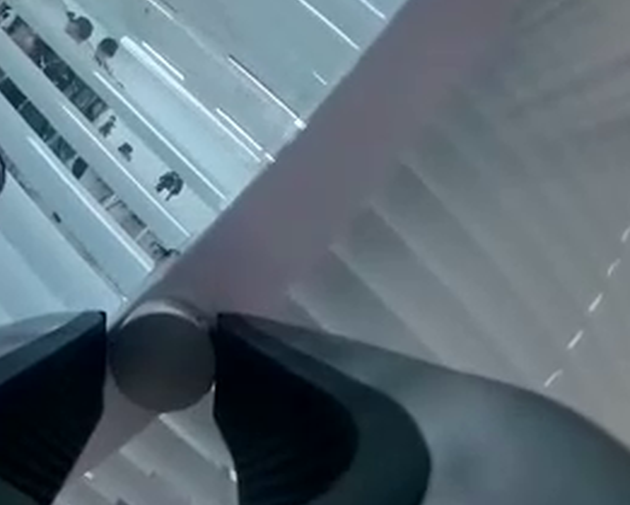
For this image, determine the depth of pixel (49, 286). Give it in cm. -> 11.9 cm
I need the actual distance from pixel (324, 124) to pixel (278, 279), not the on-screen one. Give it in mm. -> 56 mm
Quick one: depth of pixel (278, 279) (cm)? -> 13.1 cm
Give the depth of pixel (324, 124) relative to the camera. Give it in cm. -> 12.7 cm
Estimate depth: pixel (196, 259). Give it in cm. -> 11.6 cm
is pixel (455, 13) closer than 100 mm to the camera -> Nope
